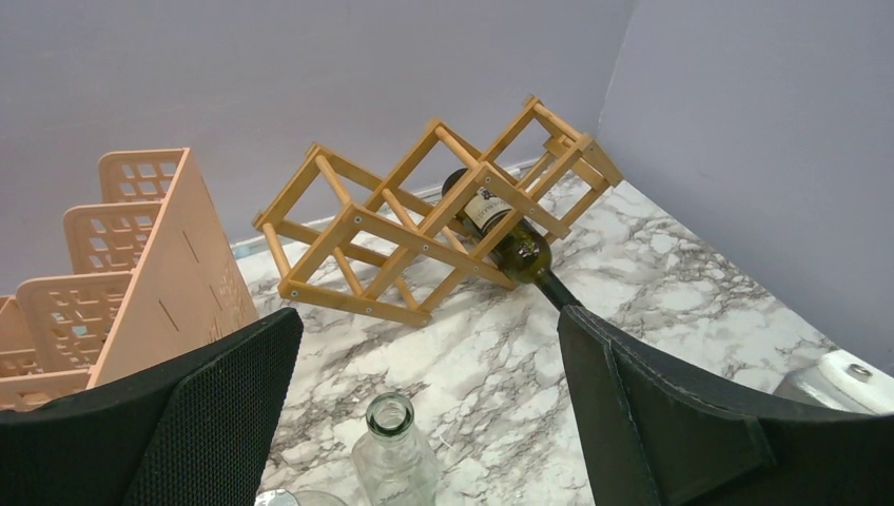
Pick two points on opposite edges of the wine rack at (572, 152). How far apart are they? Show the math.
Physical span: about 46.8 cm
Edge pixels: (272, 256), (622, 178)
Span in pixels = sqrt((622 - 272)^2 + (256 - 178)^2) = 359 px
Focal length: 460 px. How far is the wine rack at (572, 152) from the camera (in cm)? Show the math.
Depth = focal length * physical span / span in pixels = 460 * 46.8 / 359 = 60.0 cm
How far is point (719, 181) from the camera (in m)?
0.783
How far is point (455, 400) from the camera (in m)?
0.563
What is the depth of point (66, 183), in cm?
55.6
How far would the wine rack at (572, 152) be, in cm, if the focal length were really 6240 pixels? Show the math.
Depth = focal length * physical span / span in pixels = 6240 * 46.8 / 359 = 813.5 cm
